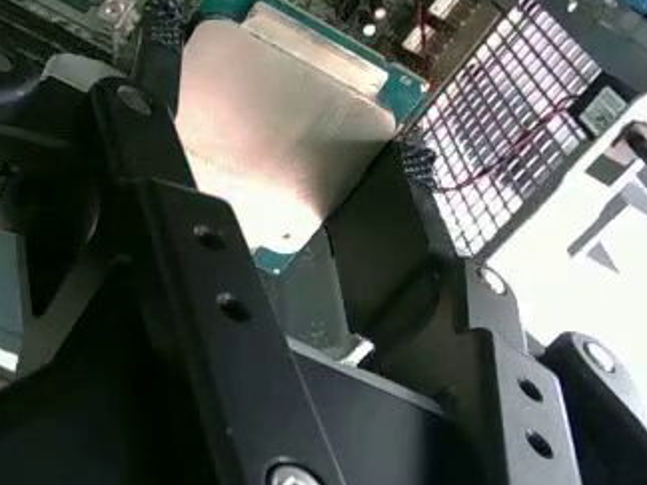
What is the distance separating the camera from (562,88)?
0.258m

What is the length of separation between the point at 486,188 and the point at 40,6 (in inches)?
7.82

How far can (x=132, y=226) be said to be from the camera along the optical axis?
0.280 ft

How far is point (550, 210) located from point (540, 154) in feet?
0.096

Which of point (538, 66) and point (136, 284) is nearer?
point (136, 284)

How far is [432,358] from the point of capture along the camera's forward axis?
0.111 metres

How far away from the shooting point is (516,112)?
0.273 metres

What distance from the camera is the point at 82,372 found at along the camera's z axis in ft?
0.235

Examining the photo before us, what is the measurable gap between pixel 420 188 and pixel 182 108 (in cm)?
4.4

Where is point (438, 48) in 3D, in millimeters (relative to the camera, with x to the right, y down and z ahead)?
(48, -81, 336)

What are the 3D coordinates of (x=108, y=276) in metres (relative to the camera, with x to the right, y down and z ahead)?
(-0.024, 0.004, 0.087)

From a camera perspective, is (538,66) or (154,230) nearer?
(154,230)

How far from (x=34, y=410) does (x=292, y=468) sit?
0.072ft

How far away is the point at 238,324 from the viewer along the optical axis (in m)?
0.077

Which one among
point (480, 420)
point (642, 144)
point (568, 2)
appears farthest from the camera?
point (568, 2)

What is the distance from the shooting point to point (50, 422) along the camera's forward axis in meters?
0.065

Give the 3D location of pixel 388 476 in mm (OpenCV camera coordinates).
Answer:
(6, 23, 82)

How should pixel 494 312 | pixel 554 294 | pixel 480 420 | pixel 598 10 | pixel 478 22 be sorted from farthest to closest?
1. pixel 554 294
2. pixel 478 22
3. pixel 598 10
4. pixel 494 312
5. pixel 480 420

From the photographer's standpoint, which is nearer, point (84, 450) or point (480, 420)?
point (84, 450)

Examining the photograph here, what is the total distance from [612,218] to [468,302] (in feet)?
0.998

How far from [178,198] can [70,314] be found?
0.77 inches

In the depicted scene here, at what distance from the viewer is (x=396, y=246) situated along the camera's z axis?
0.452ft

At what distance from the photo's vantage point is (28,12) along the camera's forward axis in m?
0.318
